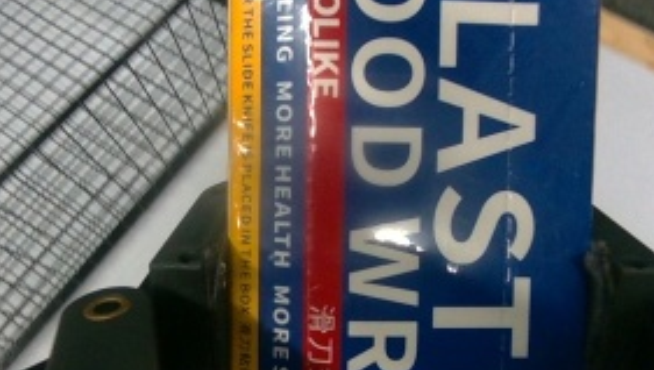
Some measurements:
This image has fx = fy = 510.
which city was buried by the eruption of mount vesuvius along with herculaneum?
pompeii

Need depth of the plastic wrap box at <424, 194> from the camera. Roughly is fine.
63 mm

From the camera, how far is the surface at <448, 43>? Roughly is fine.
62 mm

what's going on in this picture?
a blue, red and yellow box of food wrap is held between dark gripper jaws, with a black wire mesh thing behind it on a white surface.

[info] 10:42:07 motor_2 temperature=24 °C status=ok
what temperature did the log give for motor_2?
24 °C

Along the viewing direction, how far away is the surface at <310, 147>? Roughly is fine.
64 mm

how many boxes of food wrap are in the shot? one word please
one

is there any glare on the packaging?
yes, some bright shiny spots

